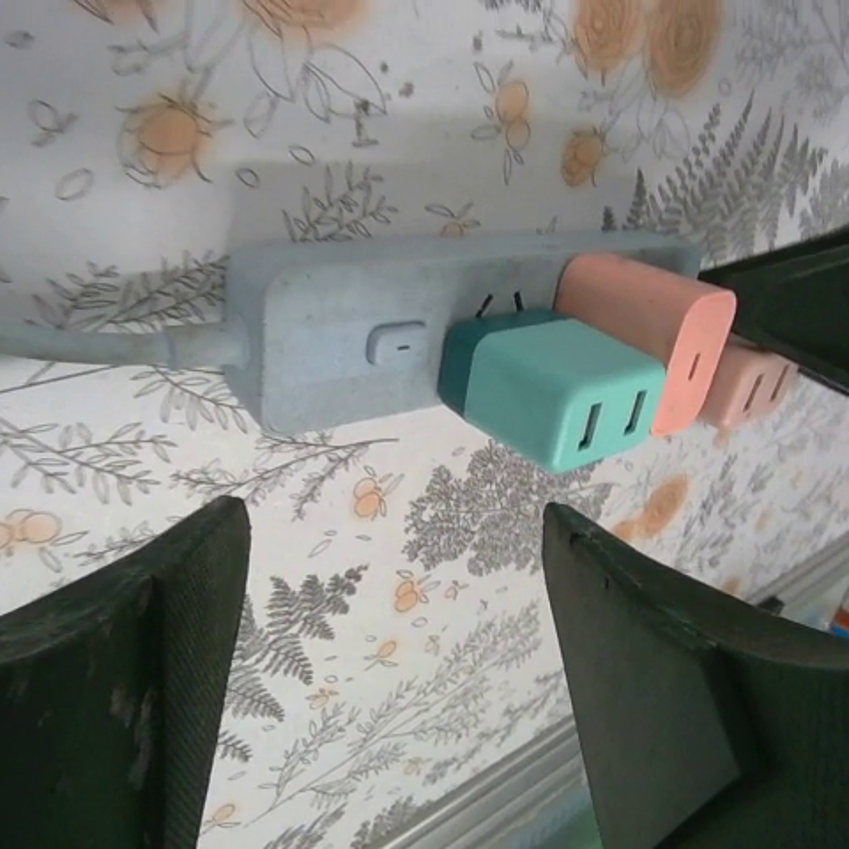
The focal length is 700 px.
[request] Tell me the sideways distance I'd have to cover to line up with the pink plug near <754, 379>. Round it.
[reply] 11 cm to the right
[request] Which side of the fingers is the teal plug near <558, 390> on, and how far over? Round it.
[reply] 4 cm to the right
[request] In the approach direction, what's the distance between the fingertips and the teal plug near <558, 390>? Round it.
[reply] approximately 3 cm
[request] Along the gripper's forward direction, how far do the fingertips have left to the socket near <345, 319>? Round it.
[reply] approximately 4 cm
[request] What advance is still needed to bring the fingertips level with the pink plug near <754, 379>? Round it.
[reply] approximately 6 cm
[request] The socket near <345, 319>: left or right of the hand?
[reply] left
